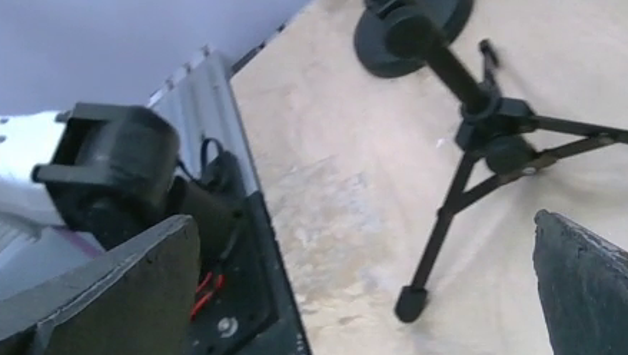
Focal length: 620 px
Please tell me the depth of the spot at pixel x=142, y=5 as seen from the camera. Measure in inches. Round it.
27 inches

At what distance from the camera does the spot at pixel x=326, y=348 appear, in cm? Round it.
39 centimeters

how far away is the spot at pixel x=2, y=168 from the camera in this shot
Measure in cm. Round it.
41 centimeters

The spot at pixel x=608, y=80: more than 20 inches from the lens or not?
no

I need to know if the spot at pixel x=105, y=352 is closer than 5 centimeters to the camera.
no

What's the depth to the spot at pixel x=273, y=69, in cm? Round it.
62 centimeters

